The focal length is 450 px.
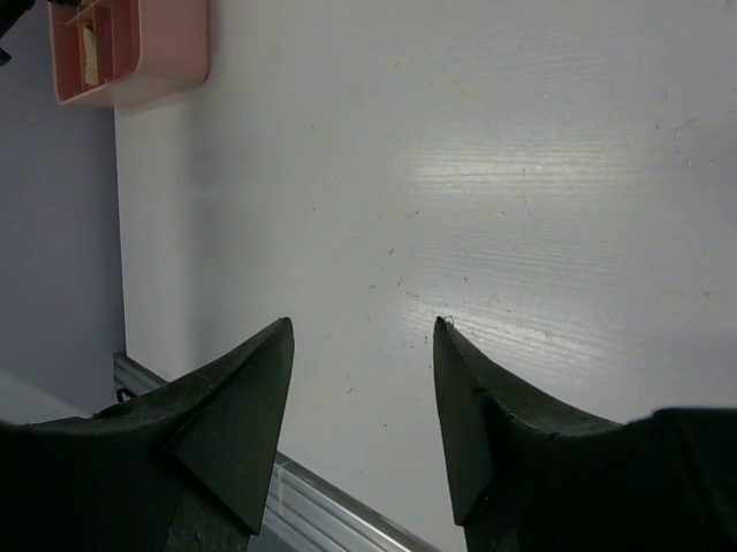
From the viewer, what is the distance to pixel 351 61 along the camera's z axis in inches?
15.53

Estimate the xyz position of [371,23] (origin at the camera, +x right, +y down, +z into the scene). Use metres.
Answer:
(-0.005, -0.209, 0.376)

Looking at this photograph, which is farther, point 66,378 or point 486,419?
point 66,378

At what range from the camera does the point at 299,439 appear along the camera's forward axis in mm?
494

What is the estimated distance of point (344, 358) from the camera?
1.430 ft

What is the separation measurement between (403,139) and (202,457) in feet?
1.075

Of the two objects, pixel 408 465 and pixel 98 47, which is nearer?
pixel 408 465

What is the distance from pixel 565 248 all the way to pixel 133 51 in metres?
0.564

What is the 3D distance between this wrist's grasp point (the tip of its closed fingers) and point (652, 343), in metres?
0.202

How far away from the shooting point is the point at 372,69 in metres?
0.380

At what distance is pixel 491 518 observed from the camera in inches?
2.76

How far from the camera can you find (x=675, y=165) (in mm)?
247

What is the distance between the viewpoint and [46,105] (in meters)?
0.705

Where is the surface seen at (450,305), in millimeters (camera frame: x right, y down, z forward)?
(57, 25, 352)

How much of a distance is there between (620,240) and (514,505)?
9.80 inches

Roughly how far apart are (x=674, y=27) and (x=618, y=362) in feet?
0.628

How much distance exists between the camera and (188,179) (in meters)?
0.604

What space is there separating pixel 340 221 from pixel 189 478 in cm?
36.2

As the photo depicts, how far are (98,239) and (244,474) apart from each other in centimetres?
83.2

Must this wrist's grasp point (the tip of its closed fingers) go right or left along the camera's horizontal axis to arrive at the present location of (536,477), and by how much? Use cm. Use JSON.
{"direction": "right", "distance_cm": 2.3}

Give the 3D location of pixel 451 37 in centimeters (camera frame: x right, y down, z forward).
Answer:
(5.4, -17.3, 32.9)

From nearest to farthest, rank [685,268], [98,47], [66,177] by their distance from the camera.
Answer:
[685,268], [98,47], [66,177]

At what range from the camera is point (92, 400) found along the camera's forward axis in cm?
81.7

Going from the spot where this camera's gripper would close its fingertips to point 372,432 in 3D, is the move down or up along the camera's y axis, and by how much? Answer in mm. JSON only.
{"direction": "down", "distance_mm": 130}

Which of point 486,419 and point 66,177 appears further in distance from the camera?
point 66,177

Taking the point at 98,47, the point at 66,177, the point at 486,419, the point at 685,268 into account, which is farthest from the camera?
the point at 66,177

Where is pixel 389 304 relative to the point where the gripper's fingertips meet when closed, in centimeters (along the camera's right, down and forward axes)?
(1.6, 0.8, 24.3)
